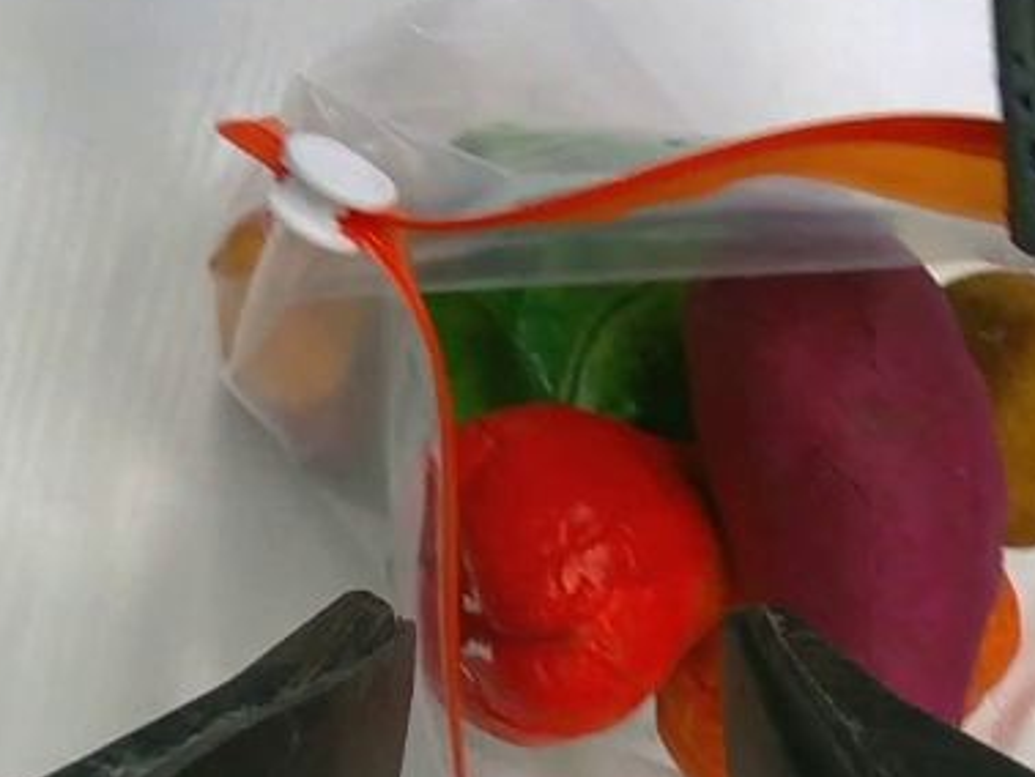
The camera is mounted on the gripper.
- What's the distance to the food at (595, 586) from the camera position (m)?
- 0.187 meters
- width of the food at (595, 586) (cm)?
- 4.3 centimeters
